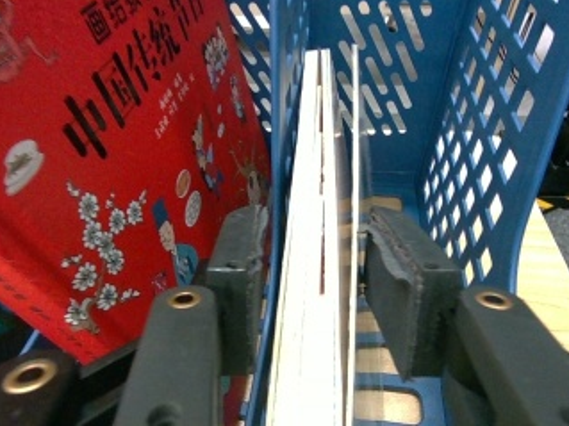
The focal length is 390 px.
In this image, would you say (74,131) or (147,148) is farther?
(147,148)

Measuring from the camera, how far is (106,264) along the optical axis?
102 millimetres

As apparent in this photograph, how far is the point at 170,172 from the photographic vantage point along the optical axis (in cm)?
13.6

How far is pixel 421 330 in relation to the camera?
7.3 centimetres

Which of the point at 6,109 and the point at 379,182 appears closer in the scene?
the point at 6,109

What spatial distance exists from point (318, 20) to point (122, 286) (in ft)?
0.588

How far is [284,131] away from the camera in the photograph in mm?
114

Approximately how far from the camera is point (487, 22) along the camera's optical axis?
0.170 metres

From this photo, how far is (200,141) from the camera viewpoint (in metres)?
0.163

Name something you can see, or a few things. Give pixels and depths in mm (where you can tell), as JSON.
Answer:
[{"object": "thin white book", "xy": [323, 113]}, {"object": "red book", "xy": [82, 132], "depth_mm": 96}]

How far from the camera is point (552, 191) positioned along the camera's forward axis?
3.611 ft

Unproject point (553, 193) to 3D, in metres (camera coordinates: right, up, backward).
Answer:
(0.767, 0.056, -1.102)

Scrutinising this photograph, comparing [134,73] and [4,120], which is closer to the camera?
[4,120]

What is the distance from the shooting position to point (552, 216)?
106.6 centimetres

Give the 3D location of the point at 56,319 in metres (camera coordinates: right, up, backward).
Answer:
(-0.053, -0.025, -0.089)

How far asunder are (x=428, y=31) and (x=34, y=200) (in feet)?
0.693

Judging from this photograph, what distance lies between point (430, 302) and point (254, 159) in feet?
0.573

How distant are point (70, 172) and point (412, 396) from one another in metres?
0.189
